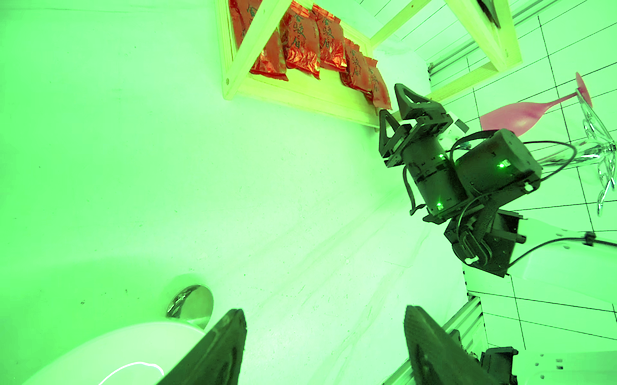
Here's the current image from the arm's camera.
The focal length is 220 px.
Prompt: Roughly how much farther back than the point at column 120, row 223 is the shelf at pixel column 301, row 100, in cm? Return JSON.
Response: {"result_cm": 12.4}

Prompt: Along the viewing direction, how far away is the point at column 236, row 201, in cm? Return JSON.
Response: {"result_cm": 24.4}

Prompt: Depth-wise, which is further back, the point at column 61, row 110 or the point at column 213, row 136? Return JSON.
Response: {"result": "point at column 213, row 136"}

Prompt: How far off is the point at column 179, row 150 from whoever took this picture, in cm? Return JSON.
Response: {"result_cm": 21.6}

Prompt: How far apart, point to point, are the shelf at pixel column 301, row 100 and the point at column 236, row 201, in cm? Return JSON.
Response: {"result_cm": 16.0}

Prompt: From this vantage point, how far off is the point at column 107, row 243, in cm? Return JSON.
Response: {"result_cm": 17.3}

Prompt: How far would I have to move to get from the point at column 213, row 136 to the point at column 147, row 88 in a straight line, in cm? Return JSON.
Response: {"result_cm": 6.8}

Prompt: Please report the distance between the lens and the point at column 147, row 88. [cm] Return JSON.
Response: {"result_cm": 20.6}

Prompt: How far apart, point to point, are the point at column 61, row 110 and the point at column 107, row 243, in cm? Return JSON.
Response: {"result_cm": 10.3}

